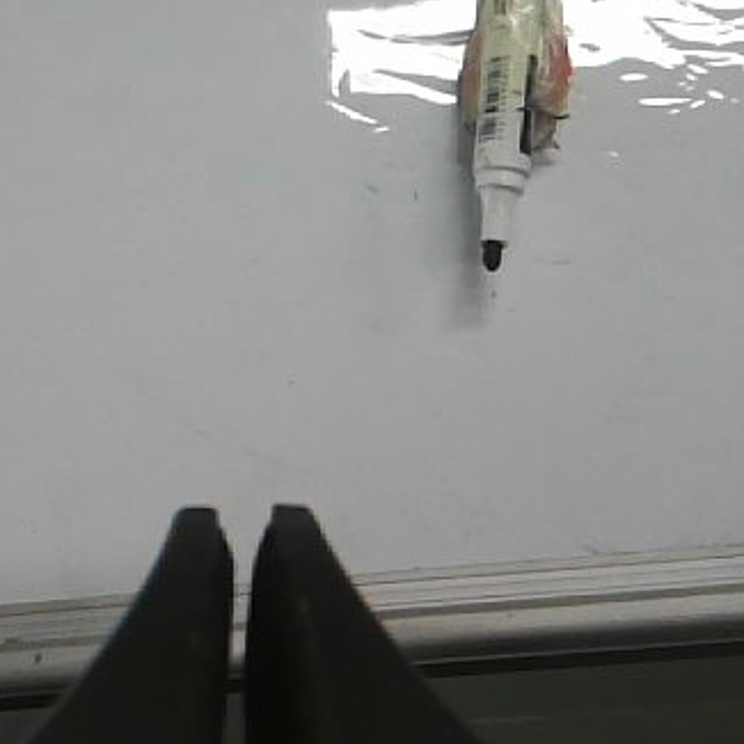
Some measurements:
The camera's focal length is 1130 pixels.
Up/down (gripper camera) from the tool axis to the marker	up
the marker depth along approach from fingertips	20 cm
